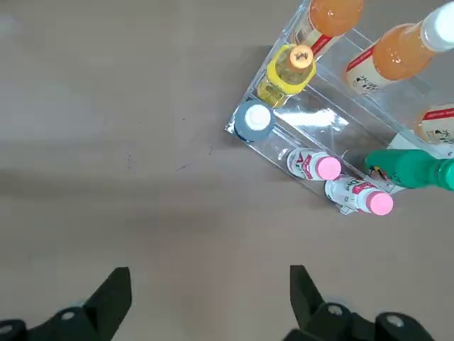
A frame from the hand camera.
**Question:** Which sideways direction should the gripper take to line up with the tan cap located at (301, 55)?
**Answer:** right

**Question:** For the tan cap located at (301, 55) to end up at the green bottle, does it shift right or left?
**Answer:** right

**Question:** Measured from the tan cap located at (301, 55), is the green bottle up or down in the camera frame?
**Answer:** down

